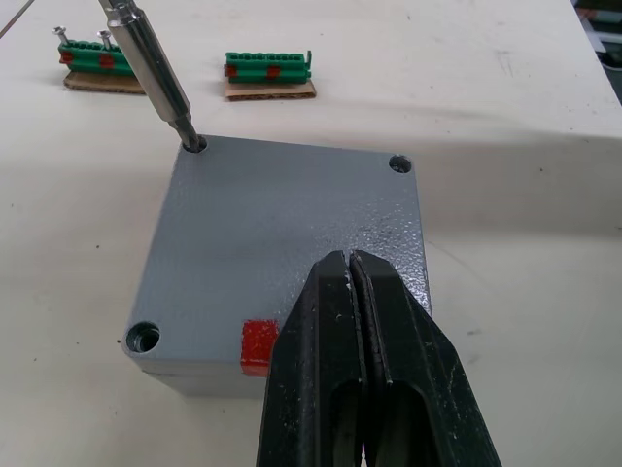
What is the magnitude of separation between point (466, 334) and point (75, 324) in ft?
0.508

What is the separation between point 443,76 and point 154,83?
20.6 cm

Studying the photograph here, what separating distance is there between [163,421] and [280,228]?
8.1 centimetres

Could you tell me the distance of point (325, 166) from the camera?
4.89 inches

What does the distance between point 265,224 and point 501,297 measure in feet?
0.380

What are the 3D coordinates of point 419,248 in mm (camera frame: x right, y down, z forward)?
(31, 5, 108)

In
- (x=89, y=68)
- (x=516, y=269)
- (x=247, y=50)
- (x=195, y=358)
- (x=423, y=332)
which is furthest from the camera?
(x=247, y=50)

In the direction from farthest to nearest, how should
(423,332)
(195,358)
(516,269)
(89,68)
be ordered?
1. (89,68)
2. (516,269)
3. (195,358)
4. (423,332)

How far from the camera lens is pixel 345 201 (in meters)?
0.117

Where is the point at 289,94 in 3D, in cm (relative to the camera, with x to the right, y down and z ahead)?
(-1.2, -7.9, 22.0)

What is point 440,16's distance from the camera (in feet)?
0.946

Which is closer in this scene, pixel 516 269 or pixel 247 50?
pixel 516 269

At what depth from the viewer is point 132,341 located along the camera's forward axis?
9.2cm

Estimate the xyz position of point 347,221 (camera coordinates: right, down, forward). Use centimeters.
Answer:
(1.1, -0.3, 11.2)

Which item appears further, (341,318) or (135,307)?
(135,307)

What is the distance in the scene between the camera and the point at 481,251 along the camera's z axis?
0.583 ft

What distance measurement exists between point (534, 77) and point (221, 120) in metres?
0.212

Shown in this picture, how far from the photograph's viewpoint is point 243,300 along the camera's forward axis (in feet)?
0.320

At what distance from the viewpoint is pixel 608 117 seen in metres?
0.243

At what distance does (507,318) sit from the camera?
6.34 inches

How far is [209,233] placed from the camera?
107 mm

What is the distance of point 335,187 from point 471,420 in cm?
7.9
